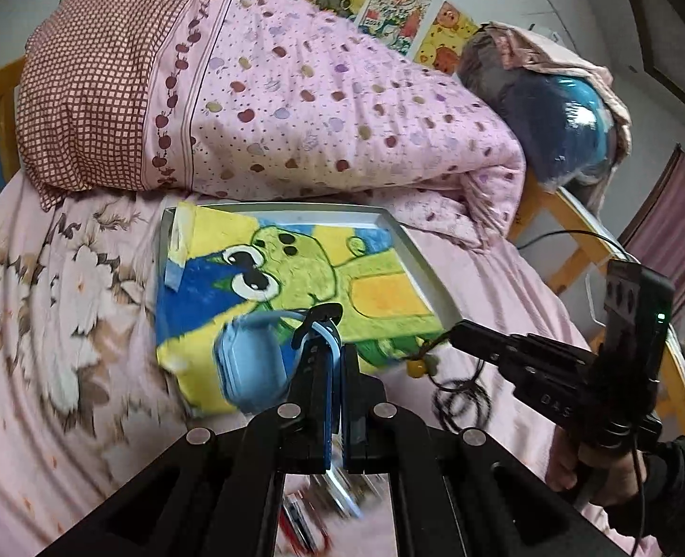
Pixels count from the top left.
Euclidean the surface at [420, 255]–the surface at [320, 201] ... 18.6 cm
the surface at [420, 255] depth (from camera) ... 43.6 cm
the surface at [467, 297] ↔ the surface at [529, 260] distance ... 29.8 cm
